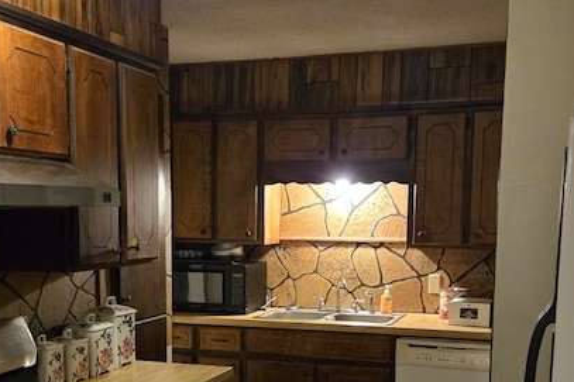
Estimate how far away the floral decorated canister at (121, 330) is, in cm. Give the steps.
Opposite edges: (107, 297), (132, 363)
Real size ≈ 30.0 cm
Size in the image = sqrt((132 - 107)^2 + (363 - 297)^2) = 71 px
Focal length ≈ 760 px
Depth = focal length * real size / size in the image = 760 * 30.0 / 71 = 321.1 cm
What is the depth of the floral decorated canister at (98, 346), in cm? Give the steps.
Opposite edges: (91, 314), (98, 377)
Real size ≈ 25.3 cm
Size in the image = sqrt((98 - 91)^2 + (377 - 314)^2) = 63 px
Depth = focal length * real size / size in the image = 760 * 25.3 / 63 = 305.2 cm
